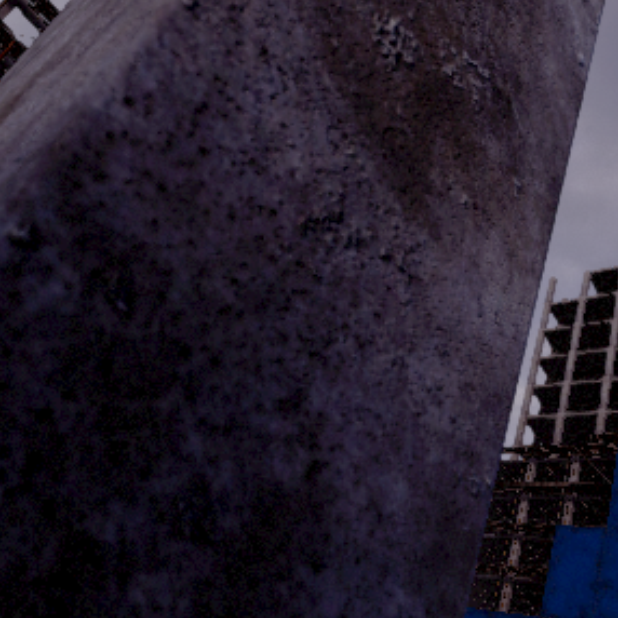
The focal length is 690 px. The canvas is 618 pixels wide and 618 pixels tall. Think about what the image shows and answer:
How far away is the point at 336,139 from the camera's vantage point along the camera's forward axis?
67cm

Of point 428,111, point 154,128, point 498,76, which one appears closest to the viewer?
point 154,128

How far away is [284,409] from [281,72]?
29 centimetres

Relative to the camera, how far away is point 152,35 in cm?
51

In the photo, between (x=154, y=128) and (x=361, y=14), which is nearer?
(x=154, y=128)

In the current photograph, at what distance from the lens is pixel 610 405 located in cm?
7408

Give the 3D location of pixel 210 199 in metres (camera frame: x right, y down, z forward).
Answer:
(-0.07, -0.08, 0.53)

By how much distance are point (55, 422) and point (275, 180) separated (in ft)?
0.94

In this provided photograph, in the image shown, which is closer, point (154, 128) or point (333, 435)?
point (154, 128)

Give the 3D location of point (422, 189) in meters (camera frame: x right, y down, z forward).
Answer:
(0.12, -0.12, 0.78)

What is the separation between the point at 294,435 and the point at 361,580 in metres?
0.15

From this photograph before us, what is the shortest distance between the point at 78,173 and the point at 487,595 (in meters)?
69.5

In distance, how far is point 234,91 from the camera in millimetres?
569

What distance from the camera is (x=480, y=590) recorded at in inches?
2446

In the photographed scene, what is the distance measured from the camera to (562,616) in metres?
51.6

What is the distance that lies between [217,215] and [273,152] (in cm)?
9

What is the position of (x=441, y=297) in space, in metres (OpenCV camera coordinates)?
(0.14, -0.01, 0.78)

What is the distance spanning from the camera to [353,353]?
0.64 metres

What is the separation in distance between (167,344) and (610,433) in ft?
234

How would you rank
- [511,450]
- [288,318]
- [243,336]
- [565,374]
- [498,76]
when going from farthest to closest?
[565,374] > [511,450] > [498,76] > [288,318] > [243,336]

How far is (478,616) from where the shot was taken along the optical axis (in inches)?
2172

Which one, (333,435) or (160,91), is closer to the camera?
(160,91)

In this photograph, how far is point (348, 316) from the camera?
0.64 m
